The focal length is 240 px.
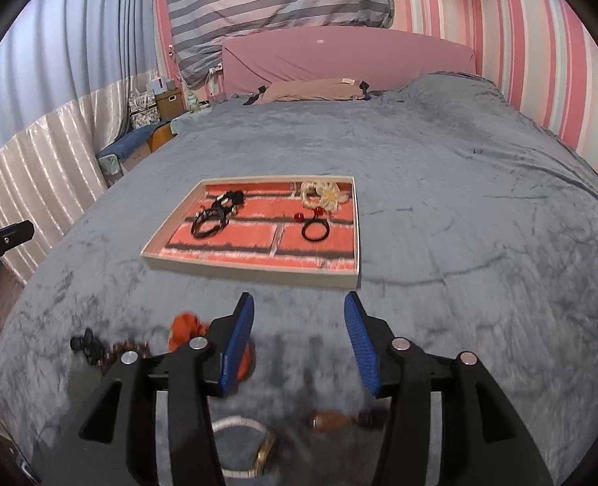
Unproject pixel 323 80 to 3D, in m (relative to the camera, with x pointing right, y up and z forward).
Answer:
(0.176, 1.140, 1.398)

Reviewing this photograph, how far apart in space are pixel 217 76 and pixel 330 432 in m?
2.246

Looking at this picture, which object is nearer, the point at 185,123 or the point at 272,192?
the point at 272,192

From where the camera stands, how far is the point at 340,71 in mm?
1377

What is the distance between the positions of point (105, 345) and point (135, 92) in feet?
7.185

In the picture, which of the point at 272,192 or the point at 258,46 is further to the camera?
the point at 258,46

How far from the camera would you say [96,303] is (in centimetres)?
28.9

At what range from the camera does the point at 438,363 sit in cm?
6.5

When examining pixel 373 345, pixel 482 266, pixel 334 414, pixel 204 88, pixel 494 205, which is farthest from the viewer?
pixel 204 88

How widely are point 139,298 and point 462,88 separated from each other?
1728mm

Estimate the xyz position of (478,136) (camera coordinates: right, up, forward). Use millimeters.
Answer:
(601, 354, 571)

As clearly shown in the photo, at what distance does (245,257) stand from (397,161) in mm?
458

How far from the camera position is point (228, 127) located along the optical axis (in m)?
0.912

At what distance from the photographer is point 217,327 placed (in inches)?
3.31

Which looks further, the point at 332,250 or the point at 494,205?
the point at 494,205

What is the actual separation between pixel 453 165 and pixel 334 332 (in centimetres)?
56.8

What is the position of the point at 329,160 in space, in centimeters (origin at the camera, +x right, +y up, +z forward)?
(7.8, 20.7, 57.5)

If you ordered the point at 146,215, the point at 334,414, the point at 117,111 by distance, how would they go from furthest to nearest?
the point at 117,111 → the point at 146,215 → the point at 334,414

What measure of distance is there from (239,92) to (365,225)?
175.6cm

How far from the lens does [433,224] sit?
372 millimetres

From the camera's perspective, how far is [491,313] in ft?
0.752

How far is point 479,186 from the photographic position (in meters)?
0.439

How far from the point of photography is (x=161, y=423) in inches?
6.63
